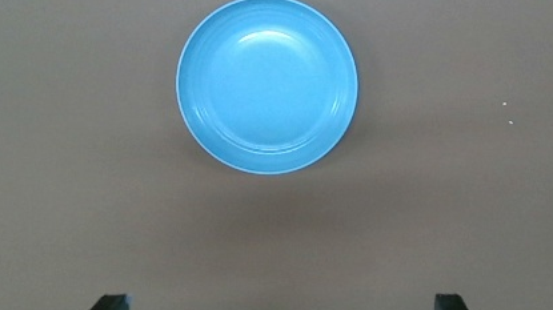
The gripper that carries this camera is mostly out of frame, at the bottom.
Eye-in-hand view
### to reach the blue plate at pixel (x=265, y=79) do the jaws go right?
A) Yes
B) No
B)

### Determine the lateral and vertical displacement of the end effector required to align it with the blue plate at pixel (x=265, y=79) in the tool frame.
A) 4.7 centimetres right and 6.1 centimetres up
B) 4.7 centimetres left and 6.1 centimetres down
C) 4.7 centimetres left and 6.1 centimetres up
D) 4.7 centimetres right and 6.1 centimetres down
C)

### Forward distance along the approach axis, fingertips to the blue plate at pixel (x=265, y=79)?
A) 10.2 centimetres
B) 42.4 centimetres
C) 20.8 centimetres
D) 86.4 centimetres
B)

